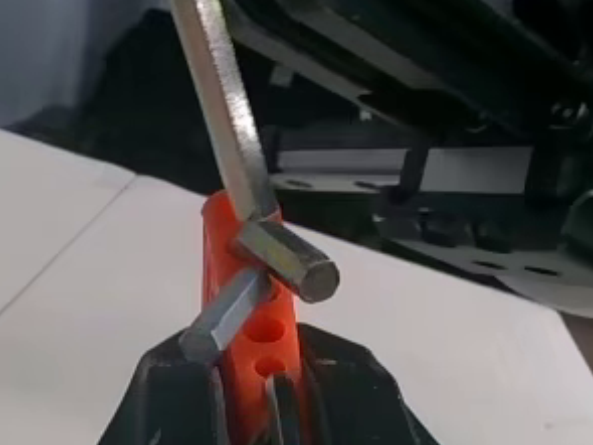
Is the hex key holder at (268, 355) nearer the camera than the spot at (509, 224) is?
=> yes
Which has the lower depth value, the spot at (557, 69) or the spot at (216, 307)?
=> spot at (216, 307)
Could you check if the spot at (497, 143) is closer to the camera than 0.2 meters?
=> yes
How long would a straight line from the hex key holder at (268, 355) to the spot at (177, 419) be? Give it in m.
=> 0.017
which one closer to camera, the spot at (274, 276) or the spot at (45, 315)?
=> spot at (274, 276)
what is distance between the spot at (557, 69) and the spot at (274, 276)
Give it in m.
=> 0.048
